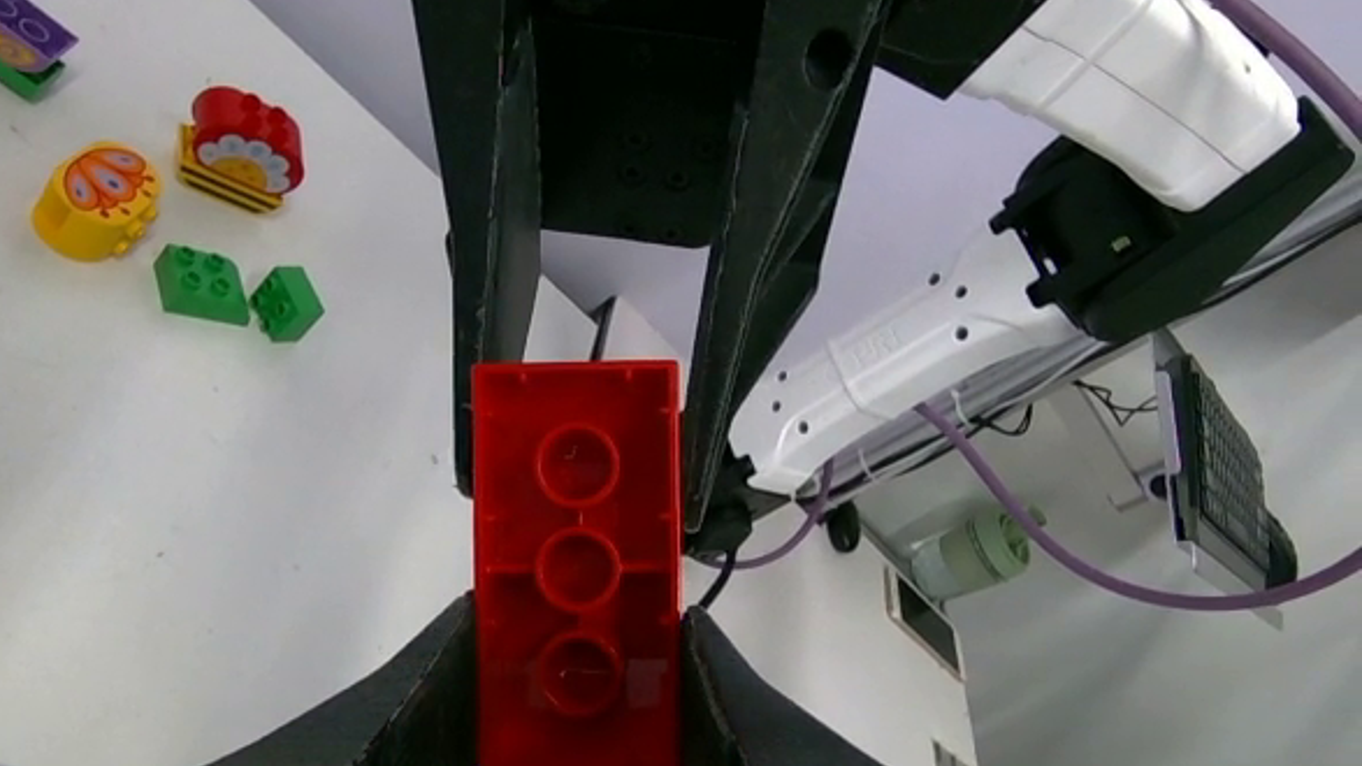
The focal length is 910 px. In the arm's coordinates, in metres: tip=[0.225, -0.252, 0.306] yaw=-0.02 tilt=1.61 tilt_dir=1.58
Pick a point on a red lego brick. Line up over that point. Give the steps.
Red lego brick: at (576, 560)
Going straight down, the gripper lands at: (580, 617)
Gap right in the image ≈ -0.011 m
Gap up in the image ≈ 0.000 m
Image right, in the arm's axes = (cos(yaw), sin(yaw)) = (cos(-0.02), sin(-0.02)) = (1.000, -0.020)
Image up, in the arm's axes = (-sin(yaw), cos(yaw)) = (0.020, 1.000)
Move = gap right × image right + gap up × image up = -0.011 × (1.000, -0.020) + 0.000 × (0.020, 1.000) = (-0.011, 0.000) m
Goal = tip + move = (0.225, -0.252) + (-0.011, 0.000) = (0.214, -0.252) m
Length of the move = √((-0.011)² + 0.000²) = 0.011 m
Already lined up (within 0.02 m)? 0.011 < 0.02, so yes
